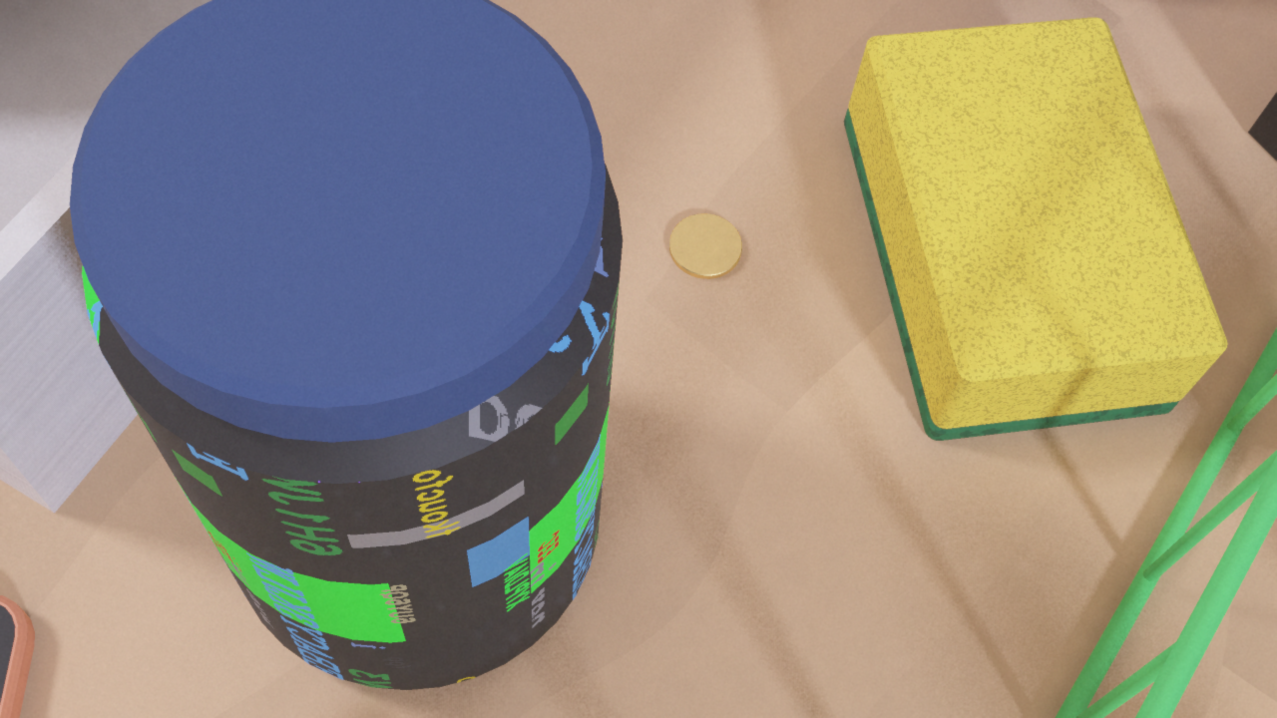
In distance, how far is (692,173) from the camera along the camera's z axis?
37.7 cm

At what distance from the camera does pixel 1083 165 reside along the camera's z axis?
342 millimetres

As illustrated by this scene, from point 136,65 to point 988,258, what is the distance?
0.631 ft

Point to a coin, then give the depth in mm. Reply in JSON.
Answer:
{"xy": [705, 245], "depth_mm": 364}

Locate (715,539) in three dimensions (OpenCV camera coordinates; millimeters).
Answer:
(18, 41, 331)

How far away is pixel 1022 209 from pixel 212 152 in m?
0.197

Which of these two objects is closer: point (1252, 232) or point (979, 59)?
point (979, 59)

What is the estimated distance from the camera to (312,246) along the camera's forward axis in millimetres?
199

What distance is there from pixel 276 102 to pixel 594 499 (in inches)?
4.19

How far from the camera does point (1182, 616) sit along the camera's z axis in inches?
12.92

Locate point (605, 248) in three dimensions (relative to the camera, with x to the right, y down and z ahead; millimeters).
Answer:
(-5, -17, 222)

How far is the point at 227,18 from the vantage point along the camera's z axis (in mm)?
217

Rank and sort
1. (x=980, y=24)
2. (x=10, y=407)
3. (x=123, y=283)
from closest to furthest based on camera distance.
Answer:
(x=123, y=283) → (x=10, y=407) → (x=980, y=24)

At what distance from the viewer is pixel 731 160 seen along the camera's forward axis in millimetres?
379

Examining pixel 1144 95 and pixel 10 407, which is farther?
pixel 1144 95

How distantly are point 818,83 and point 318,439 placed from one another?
0.230m

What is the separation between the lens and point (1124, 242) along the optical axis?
1.090 ft

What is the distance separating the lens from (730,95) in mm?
389
